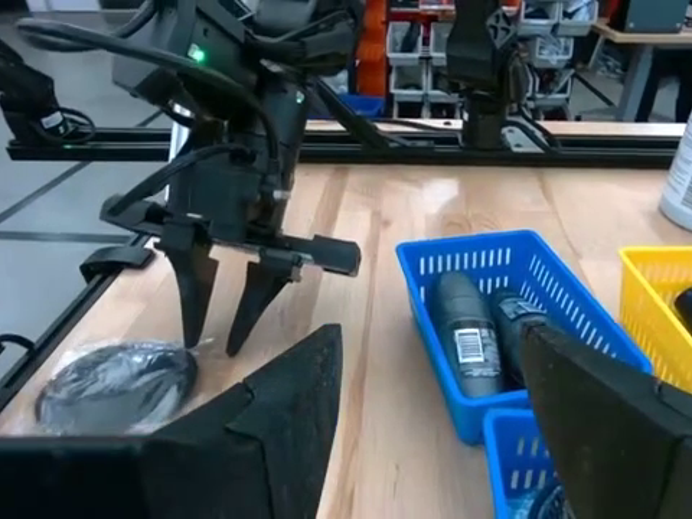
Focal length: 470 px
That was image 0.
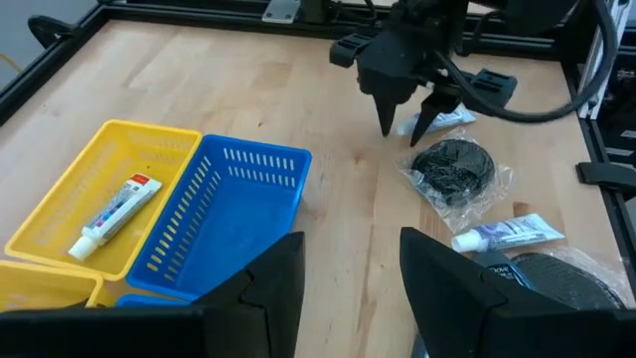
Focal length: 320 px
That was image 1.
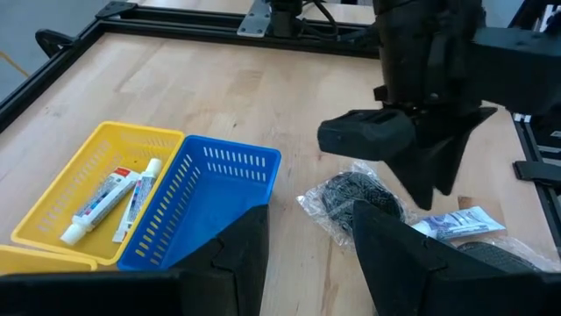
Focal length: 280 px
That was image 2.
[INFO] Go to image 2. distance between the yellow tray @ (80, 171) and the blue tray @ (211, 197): 15 cm
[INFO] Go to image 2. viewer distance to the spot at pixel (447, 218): 30 cm
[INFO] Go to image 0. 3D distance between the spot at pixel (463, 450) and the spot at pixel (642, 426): 23 cm
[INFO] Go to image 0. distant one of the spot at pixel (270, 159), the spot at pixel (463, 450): the spot at pixel (270, 159)
